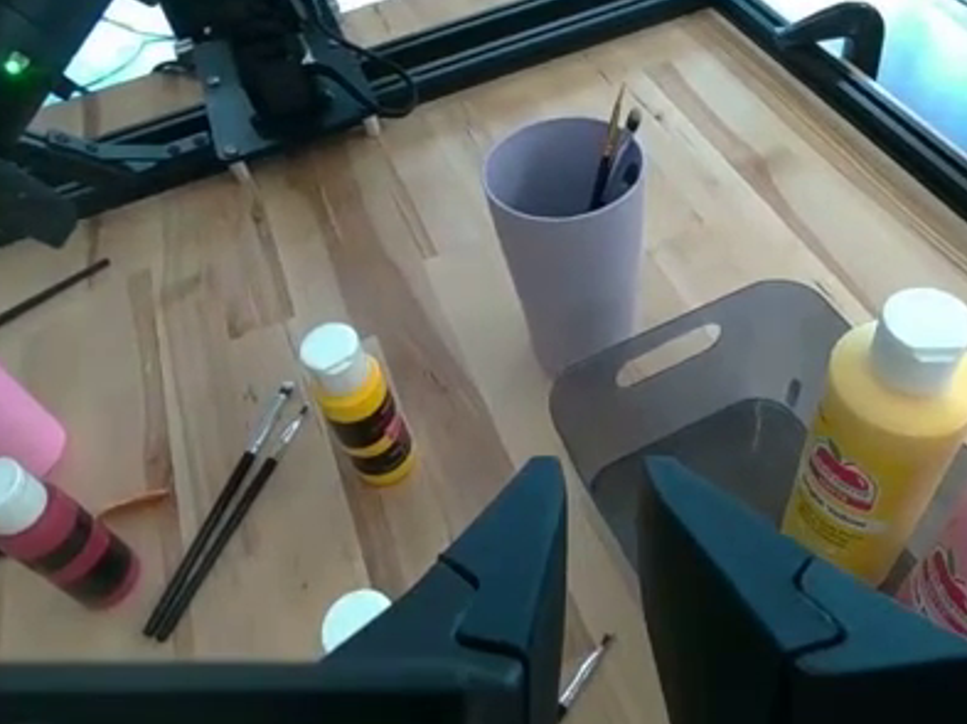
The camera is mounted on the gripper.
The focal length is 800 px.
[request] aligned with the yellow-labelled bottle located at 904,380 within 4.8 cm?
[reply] no
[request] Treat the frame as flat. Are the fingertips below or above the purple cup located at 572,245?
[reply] below
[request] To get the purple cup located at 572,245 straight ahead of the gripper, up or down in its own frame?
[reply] down
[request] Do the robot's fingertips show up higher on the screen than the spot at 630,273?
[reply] no
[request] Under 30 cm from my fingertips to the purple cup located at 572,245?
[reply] yes
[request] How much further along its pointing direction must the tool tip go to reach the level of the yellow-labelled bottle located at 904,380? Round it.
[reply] 13 cm
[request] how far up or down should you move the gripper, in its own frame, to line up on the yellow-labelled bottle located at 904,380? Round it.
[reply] down by 4 cm
